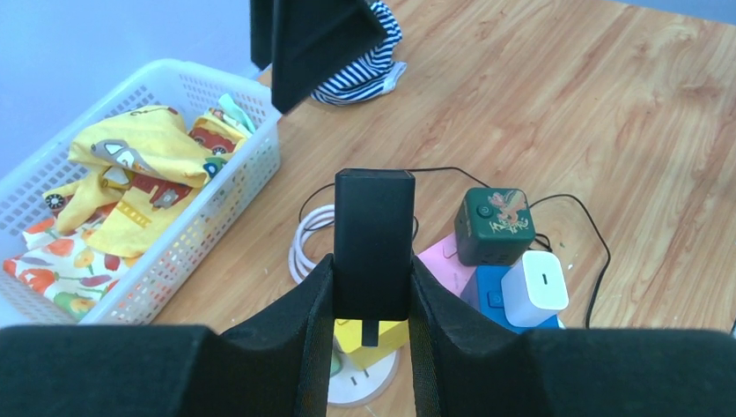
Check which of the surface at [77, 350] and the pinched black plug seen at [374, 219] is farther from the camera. The pinched black plug seen at [374, 219]
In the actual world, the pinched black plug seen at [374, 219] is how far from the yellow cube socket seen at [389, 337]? ~21.8 centimeters
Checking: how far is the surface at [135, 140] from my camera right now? ~43.4 centimeters
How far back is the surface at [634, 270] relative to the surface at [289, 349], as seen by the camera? ~31.2 centimeters
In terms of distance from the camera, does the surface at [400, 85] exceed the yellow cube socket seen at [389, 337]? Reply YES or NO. YES
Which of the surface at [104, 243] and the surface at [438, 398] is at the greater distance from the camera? The surface at [104, 243]
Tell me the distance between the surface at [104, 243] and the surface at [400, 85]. ~45.5 centimeters
